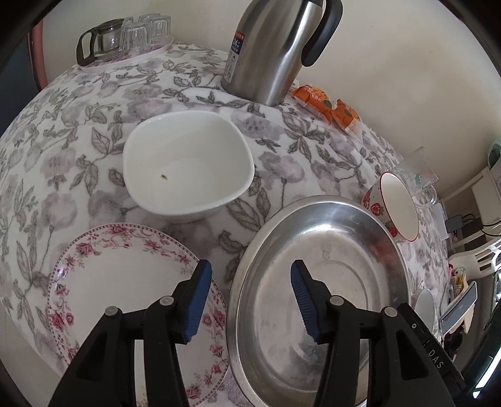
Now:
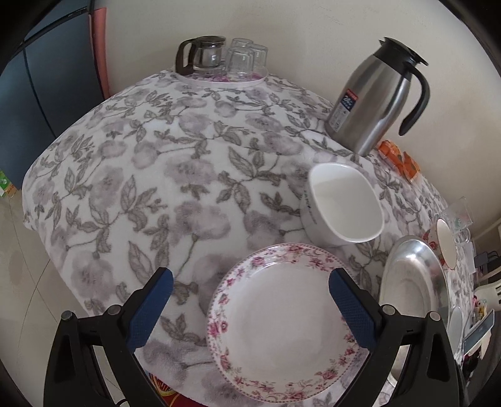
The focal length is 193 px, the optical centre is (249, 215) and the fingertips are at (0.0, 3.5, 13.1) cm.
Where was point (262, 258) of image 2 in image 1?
[87, 244]
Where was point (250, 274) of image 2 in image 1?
[83, 263]
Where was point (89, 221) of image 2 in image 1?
out of view
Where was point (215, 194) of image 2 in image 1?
[70, 181]
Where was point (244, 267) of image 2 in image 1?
[72, 256]
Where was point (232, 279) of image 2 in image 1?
[64, 269]
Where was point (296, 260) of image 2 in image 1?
[129, 244]
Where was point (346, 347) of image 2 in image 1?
[212, 362]
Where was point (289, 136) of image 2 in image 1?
[160, 99]
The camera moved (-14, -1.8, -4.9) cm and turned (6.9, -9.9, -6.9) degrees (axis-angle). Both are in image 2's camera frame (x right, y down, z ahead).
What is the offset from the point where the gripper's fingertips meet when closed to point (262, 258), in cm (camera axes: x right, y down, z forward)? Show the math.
Match in image 1: (87, 244)
Lens distortion: too large to triangulate
Depth by eye: about 19.8 cm
Right of the camera = (x - centre x) * depth / focal length = (262 - 249) * 19.8 / 193 = 1.3 cm
Down from the camera = (y - centre y) * depth / focal length = (258 - 215) * 19.8 / 193 = 4.4 cm
Offset = (right, down, depth) - fingertips = (1.3, 4.4, 19.8) - (0.0, 3.5, 13.1) = (1.3, 0.9, 6.7) cm
If I closed now, would that point be between the fingertips? no
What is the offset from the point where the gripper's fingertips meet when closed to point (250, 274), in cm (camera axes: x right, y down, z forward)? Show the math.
Match in image 1: (83, 263)
Lens distortion: too large to triangulate
Depth by eye: about 19.7 cm
Right of the camera: about 0.1 cm
Down from the camera: about 6.2 cm
Offset = (right, down, depth) - fingertips = (0.1, 6.2, 19.7) - (0.0, 3.5, 13.1) = (0.1, 2.7, 6.6) cm
If I closed now, would that point be between the fingertips? no
